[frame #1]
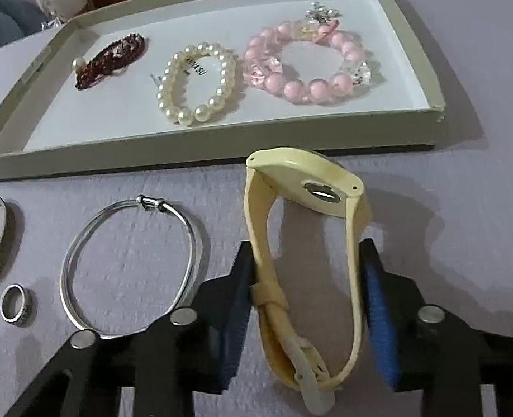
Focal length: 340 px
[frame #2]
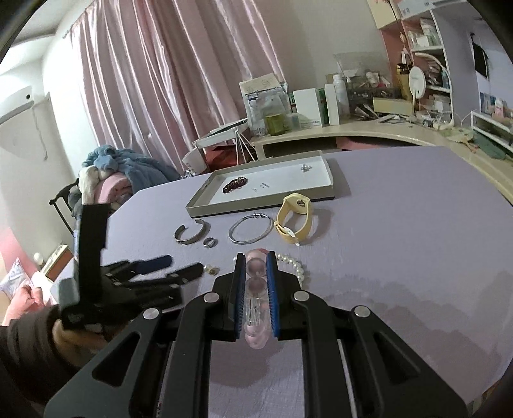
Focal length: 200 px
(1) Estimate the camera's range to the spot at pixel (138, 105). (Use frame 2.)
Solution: 114.0 cm
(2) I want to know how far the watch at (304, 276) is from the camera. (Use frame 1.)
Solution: 13.2 cm
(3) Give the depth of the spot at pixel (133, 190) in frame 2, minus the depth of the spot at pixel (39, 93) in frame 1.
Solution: 77.6 cm
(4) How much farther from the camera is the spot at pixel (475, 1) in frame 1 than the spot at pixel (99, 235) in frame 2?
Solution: 10.7 cm
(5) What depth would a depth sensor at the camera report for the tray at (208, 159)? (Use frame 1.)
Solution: 16.4 cm
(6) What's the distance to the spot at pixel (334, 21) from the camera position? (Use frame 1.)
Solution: 20.5 cm
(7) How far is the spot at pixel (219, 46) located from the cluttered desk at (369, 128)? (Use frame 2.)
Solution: 99.1 cm
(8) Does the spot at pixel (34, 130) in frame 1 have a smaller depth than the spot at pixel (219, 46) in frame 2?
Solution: yes
